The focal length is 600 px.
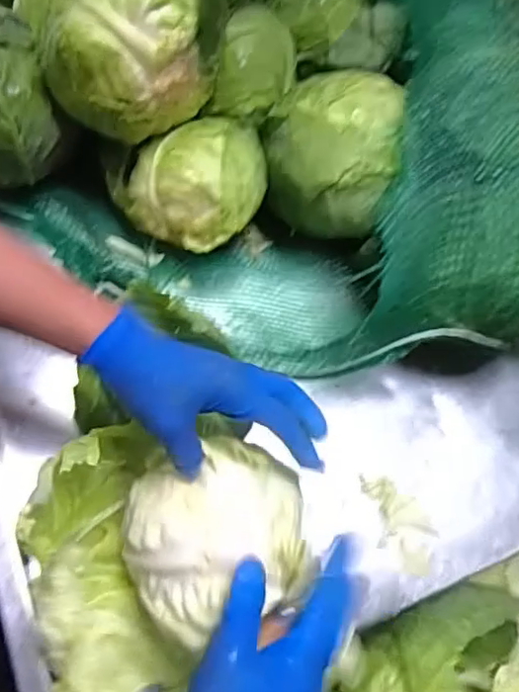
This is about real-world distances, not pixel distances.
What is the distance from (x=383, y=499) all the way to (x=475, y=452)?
4.33 inches

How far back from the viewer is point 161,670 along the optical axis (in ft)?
1.66

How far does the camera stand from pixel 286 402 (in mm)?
433

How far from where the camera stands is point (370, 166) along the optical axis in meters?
0.54

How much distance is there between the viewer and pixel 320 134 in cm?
52.9

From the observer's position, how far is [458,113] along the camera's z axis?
0.52 metres

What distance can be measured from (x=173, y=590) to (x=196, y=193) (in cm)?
31.8

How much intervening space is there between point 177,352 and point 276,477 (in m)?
0.12

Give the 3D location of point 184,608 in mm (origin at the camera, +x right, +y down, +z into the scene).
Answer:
(-52, 171, 419)

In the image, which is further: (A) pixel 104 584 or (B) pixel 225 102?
(B) pixel 225 102

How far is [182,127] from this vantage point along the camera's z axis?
0.55m

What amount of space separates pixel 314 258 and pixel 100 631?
0.39 metres

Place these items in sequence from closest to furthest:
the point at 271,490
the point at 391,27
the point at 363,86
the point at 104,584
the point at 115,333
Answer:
1. the point at 115,333
2. the point at 271,490
3. the point at 104,584
4. the point at 363,86
5. the point at 391,27

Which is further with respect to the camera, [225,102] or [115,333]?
[225,102]

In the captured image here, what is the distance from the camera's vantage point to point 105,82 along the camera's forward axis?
0.46m

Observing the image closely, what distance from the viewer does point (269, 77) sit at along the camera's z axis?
1.926 ft

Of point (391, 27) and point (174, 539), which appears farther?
point (391, 27)

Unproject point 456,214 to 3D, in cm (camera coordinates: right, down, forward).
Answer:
(16.4, -11.4, 52.2)

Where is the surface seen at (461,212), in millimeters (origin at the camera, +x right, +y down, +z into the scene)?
(168, -115, 522)

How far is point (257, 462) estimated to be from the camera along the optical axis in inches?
17.63

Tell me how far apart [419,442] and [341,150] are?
0.29 meters

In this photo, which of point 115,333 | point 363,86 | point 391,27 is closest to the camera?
point 115,333

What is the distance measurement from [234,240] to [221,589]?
0.36 metres
